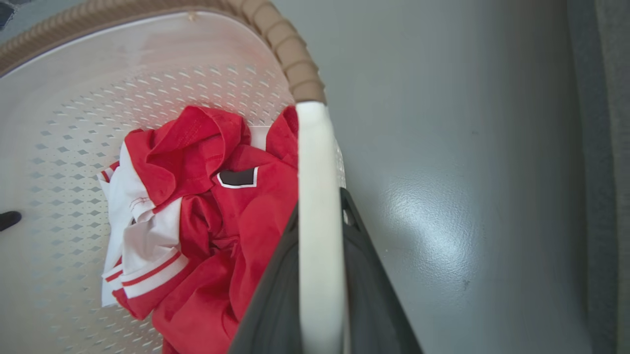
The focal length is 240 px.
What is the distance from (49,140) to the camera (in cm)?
19.0

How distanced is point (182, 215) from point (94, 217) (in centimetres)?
11.0

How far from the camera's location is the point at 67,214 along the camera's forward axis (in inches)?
8.23

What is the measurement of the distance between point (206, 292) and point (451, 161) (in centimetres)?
23.9

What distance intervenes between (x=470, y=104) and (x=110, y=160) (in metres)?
0.352

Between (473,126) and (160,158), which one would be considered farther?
(473,126)

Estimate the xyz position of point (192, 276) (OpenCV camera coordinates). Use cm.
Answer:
(-8.6, 7.1, 16.9)

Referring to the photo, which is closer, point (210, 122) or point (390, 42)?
point (210, 122)

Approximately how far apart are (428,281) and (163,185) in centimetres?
25.6

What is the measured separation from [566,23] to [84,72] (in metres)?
0.413

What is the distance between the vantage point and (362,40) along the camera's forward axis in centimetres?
27.4

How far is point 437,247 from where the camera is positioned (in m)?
0.233

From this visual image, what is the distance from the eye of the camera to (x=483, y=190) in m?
0.225

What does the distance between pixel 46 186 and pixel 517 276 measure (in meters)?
0.423

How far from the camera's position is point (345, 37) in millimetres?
281

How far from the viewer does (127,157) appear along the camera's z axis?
20.6 cm

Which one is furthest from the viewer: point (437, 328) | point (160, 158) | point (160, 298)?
point (437, 328)

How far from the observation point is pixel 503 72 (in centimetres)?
22.7

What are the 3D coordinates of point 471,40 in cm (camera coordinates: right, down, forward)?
(16.0, -13.8, 23.8)

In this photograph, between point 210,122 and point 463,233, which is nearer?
point 210,122

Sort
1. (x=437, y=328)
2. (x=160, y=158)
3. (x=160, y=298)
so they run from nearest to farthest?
(x=160, y=298) → (x=160, y=158) → (x=437, y=328)

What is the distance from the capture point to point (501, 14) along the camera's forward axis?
9.09 inches

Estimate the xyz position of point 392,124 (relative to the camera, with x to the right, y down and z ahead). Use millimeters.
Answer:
(83, -55, 255)
